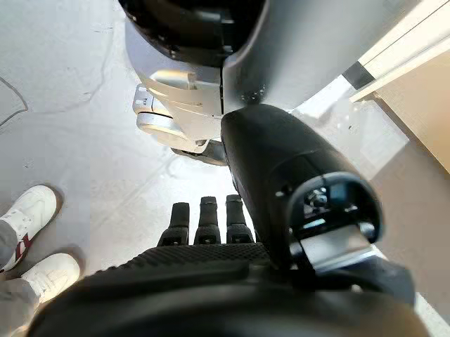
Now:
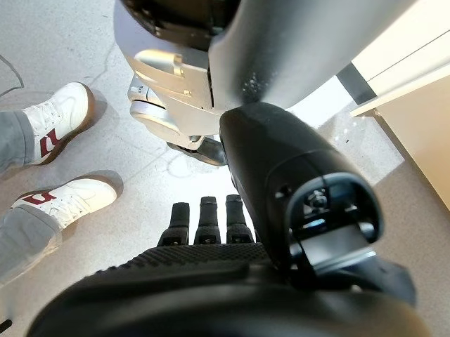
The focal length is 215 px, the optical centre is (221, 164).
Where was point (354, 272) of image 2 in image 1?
on the gripper
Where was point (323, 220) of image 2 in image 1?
on the gripper
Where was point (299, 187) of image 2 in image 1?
on the gripper
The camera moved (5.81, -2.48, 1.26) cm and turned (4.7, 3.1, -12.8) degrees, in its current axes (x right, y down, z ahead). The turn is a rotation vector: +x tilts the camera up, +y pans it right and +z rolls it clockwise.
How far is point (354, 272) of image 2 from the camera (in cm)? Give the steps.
In image 1: it moves with the camera, so can't triangulate
Depth ≈ 4.9 cm
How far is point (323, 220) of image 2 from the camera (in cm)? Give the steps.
In image 1: it moves with the camera, so can't triangulate
Depth ≈ 5.3 cm
